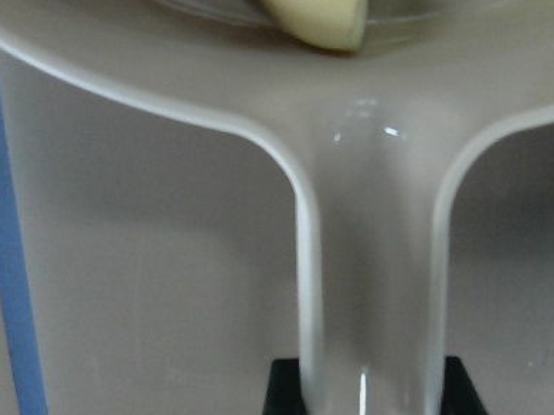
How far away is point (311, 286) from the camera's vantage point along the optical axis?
139 mm

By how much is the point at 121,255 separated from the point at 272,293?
4.9 centimetres

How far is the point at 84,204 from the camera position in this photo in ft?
0.68

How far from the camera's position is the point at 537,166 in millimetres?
197

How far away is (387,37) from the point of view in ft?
0.58

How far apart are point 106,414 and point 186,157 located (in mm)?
99

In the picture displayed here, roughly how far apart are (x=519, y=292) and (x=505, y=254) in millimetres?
15

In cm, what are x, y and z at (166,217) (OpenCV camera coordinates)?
(-3.4, 0.3, 20.7)

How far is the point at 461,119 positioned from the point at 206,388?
0.452ft

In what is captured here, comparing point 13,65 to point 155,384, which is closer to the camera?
point 13,65

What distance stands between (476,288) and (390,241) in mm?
74

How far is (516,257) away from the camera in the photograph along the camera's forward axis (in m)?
0.21

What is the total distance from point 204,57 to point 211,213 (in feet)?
0.19

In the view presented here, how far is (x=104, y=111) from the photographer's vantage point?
19.7cm

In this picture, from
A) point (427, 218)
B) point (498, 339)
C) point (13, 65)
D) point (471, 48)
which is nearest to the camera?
point (427, 218)

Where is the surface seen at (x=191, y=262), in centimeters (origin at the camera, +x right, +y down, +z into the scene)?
(-2.7, 1.8, 21.2)

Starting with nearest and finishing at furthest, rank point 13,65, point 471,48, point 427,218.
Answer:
point 427,218 < point 471,48 < point 13,65

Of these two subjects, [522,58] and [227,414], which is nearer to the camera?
[522,58]

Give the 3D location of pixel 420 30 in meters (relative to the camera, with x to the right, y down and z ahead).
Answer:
(0.038, -0.047, 0.176)

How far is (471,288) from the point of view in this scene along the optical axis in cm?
21.1

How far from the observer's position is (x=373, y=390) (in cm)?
15.5

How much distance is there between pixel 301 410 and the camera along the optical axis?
0.13 metres

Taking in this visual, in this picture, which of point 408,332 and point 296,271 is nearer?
point 408,332
